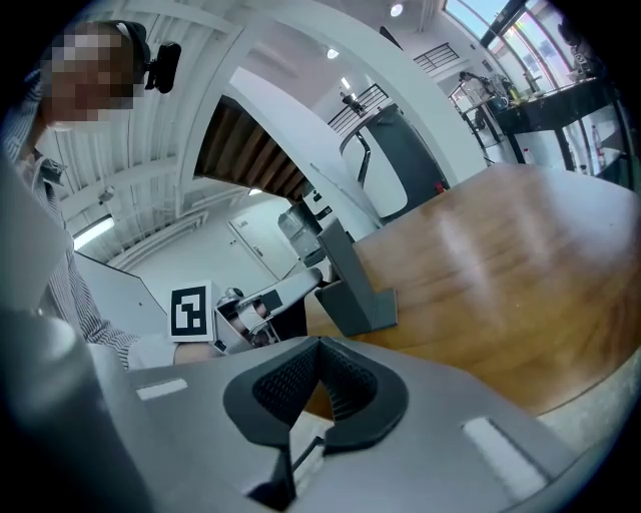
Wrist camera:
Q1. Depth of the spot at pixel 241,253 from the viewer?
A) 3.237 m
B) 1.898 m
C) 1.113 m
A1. A)

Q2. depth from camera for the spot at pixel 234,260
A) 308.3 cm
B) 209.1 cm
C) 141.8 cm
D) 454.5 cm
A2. A)

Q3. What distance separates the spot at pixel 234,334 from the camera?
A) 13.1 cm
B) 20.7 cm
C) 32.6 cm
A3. A)

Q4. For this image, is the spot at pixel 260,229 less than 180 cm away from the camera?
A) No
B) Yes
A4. A)

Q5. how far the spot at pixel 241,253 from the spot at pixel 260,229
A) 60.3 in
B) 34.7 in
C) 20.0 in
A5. B)

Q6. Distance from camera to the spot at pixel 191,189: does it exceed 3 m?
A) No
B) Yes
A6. A)

